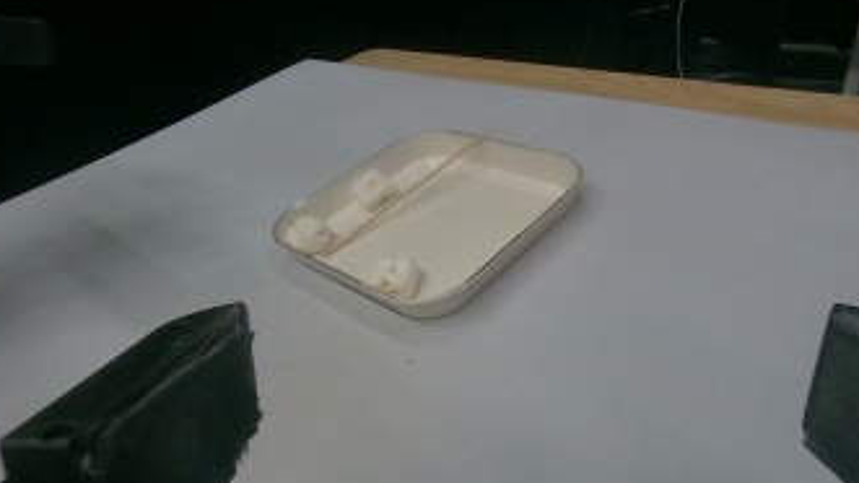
> need width of the marshmallow near (398, 273)
Answer in inches. Number only.
1.0
